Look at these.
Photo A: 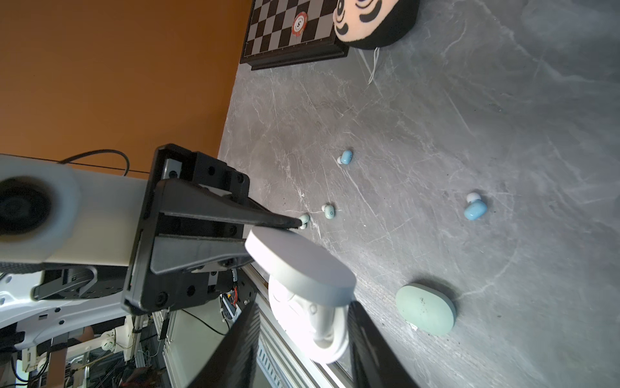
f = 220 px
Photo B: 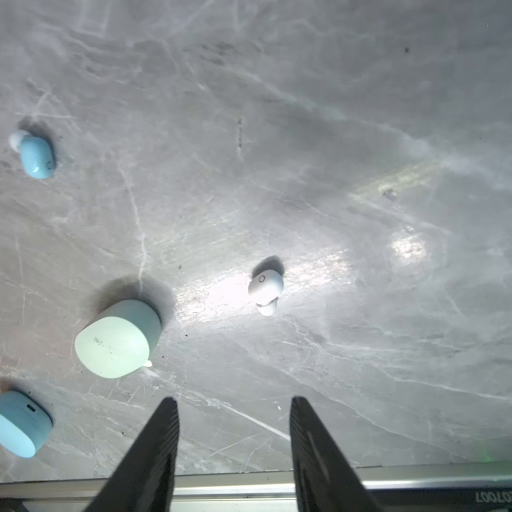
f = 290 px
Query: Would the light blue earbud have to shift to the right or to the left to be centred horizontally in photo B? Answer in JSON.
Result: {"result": "right"}
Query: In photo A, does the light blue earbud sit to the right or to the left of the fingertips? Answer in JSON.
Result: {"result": "right"}
